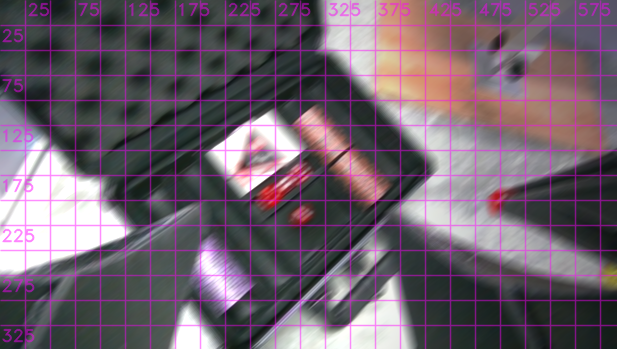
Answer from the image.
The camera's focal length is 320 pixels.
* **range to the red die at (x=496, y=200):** 26 centimetres.
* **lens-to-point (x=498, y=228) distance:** 45 centimetres.
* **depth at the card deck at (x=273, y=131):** 38 centimetres.
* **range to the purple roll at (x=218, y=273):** 30 centimetres.
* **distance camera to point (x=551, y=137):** 52 centimetres.
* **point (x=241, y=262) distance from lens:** 33 centimetres.
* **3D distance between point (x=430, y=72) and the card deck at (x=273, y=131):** 29 centimetres.
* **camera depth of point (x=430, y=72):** 50 centimetres.
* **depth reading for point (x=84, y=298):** 7 centimetres.
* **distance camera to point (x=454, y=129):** 49 centimetres.
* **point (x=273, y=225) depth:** 36 centimetres.
